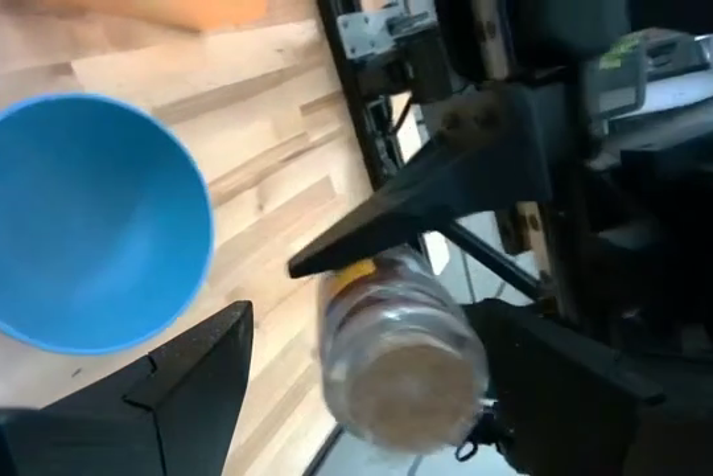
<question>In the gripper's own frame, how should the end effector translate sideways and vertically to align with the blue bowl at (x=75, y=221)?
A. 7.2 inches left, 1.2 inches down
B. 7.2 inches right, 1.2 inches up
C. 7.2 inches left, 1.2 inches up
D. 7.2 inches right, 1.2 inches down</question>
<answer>A.</answer>
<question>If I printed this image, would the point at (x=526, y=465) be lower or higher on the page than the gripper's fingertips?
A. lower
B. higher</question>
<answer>A.</answer>
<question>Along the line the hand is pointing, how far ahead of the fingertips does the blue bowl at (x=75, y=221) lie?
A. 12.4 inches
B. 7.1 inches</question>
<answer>B.</answer>
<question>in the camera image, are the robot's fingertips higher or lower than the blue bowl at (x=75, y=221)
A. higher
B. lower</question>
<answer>B.</answer>
